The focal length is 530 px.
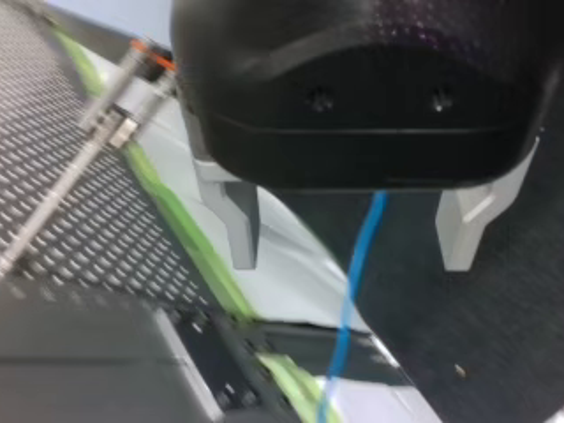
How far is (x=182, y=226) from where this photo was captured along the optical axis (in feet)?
1.886

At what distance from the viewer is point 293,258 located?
796 mm

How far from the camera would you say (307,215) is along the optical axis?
39.38 inches

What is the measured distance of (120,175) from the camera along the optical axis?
57.6 centimetres

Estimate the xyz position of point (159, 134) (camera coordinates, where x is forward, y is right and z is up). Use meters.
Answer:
(0.822, -0.184, 0.115)

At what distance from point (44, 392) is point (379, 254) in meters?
0.613

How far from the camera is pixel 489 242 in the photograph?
70.9 cm

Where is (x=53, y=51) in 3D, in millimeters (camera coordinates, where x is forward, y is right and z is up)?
(765, -313, 219)

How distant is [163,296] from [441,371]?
44.1 centimetres

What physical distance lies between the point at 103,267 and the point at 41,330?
10.0cm

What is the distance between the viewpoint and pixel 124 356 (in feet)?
1.136

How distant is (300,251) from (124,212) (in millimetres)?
386

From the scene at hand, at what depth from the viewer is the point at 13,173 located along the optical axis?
1.430 feet

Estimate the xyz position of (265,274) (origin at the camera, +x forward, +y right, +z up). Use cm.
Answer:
(63.5, -2.0, -7.4)

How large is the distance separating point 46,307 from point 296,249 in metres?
0.533

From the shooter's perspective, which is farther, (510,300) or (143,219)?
(510,300)

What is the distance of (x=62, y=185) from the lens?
32.7 centimetres

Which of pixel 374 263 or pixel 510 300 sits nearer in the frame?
pixel 510 300

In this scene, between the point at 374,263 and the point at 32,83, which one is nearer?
the point at 32,83

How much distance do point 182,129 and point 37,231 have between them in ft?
2.108

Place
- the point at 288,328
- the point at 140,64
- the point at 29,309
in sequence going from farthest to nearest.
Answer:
the point at 288,328 → the point at 29,309 → the point at 140,64

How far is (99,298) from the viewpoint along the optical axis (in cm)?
37.9

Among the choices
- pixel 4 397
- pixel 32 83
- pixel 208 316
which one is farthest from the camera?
pixel 32 83
